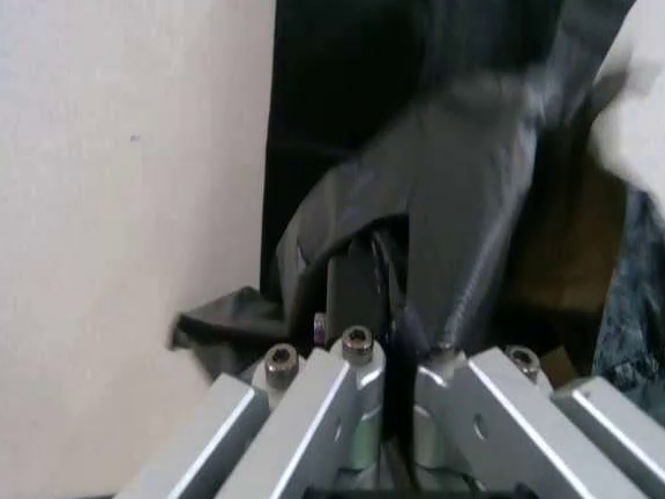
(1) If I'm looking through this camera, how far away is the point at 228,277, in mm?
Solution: 397 mm
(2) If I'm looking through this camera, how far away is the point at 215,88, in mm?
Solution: 302 mm
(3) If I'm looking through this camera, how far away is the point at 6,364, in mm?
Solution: 405 mm
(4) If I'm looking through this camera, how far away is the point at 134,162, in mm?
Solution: 321 mm
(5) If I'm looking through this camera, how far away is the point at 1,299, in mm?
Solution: 365 mm
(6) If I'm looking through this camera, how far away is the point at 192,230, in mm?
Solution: 363 mm
